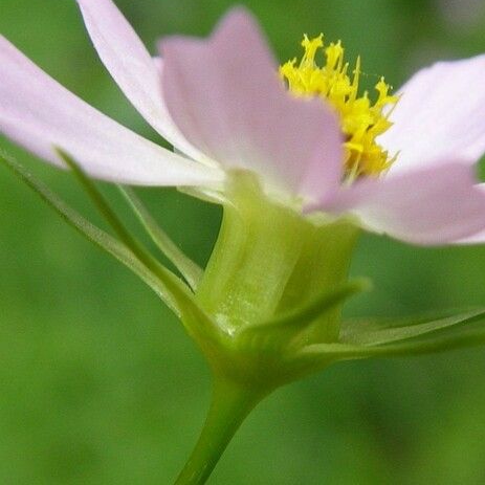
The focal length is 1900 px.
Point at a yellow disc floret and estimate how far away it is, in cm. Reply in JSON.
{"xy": [345, 104], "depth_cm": 13.7}
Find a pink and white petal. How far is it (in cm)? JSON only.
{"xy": [249, 109], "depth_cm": 10.7}
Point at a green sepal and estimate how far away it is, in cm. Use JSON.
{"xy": [440, 324], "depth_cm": 11.2}
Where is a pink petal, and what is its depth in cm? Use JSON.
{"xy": [419, 204], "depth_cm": 10.7}
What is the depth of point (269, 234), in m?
0.12
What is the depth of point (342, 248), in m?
0.12
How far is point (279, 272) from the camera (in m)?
0.12
